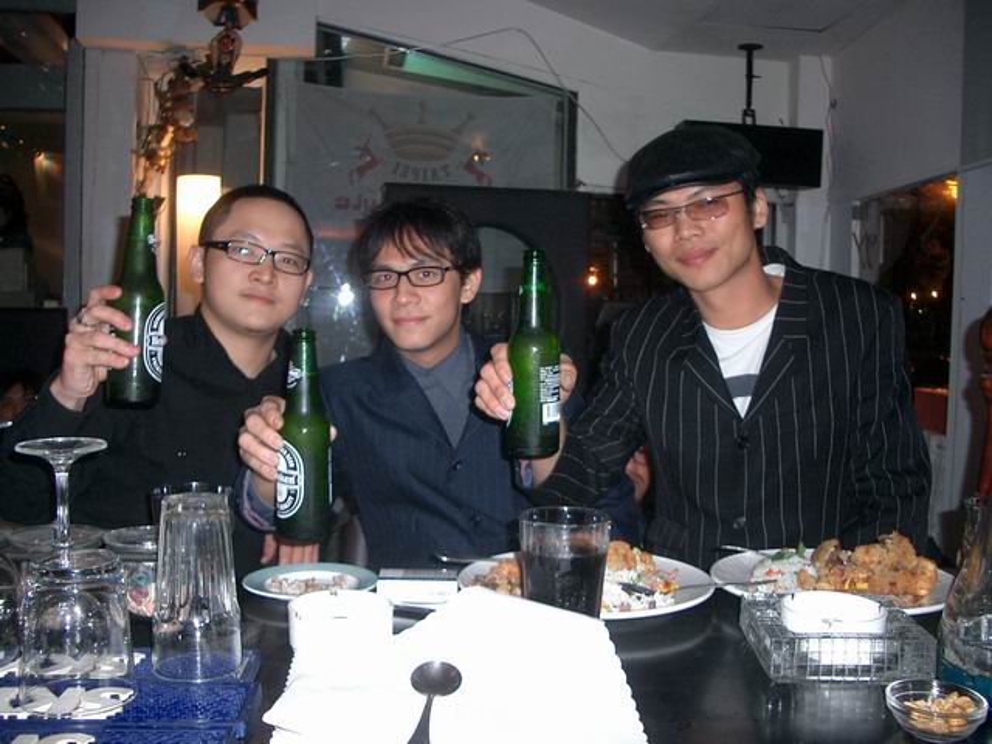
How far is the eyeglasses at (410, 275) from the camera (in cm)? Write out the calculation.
Opposite edges: (367, 275), (455, 270)
Actual span across the view ~ 13.8 cm
Apparent span = sqrt((455 - 367)**2 + (275 - 270)**2) = 88 px
Focal length ~ 1000 px
Distance from the camera = focal length * actual span / apparent span = 1000 * 13.8 / 88 = 156.8 cm
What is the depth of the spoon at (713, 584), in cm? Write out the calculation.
Opposite edges: (617, 586), (775, 583)
Actual span across the view ~ 16.6 cm
Apparent span = sqrt((775 - 617)**2 + (586 - 583)**2) = 158 px
Distance from the camera = focal length * actual span / apparent span = 1000 * 16.6 / 158 = 105.1 cm
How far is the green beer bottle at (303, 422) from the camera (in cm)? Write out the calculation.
Opposite edges: (304, 326), (304, 544)
Actual span across the view ~ 23.8 cm
Apparent span = 544 - 326 = 218 px
Distance from the camera = focal length * actual span / apparent span = 1000 * 23.8 / 218 = 109.2 cm
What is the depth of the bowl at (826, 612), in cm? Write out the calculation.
Opposite edges: (779, 611), (887, 613)
Actual span across the view ~ 8.9 cm
Apparent span = sqrt((887 - 779)**2 + (613 - 611)**2) = 108 px
Distance from the camera = focal length * actual span / apparent span = 1000 * 8.9 / 108 = 82.4 cm
